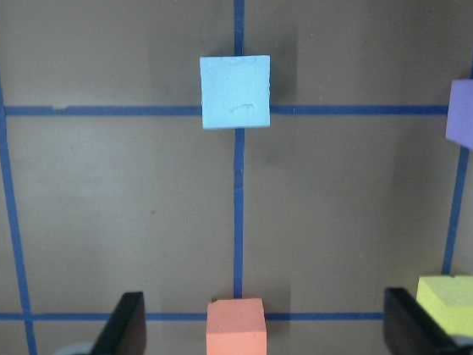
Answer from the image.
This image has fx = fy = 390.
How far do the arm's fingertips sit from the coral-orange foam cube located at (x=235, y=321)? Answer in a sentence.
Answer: The distance from the fingertips to the coral-orange foam cube located at (x=235, y=321) is 270 mm.
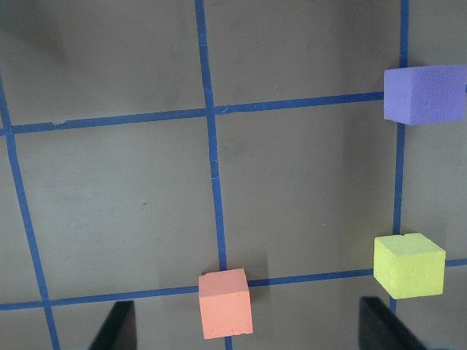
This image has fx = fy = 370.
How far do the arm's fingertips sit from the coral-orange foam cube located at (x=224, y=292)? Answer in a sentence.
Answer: The distance from the fingertips to the coral-orange foam cube located at (x=224, y=292) is 292 mm.
